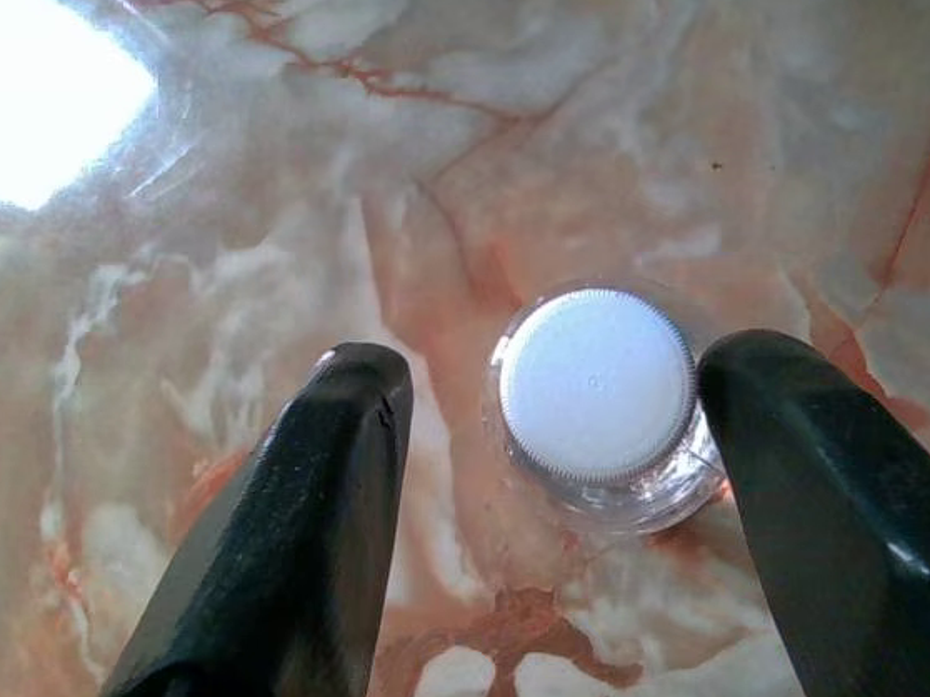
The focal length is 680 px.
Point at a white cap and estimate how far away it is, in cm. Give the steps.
Position in the image: (595, 381)
Edges: (497, 386), (694, 386)
Size in the image = 694 − 497 = 197 px
Actual size ≈ 2.7 cm
Depth = focal length × actual size ÷ size in the image = 680 × 2.7 ÷ 197 = 9.3 cm
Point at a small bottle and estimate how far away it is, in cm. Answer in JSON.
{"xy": [595, 414], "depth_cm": 9.4}
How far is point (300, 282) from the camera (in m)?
0.249
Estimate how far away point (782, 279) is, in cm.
21.5
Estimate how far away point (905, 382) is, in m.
0.204
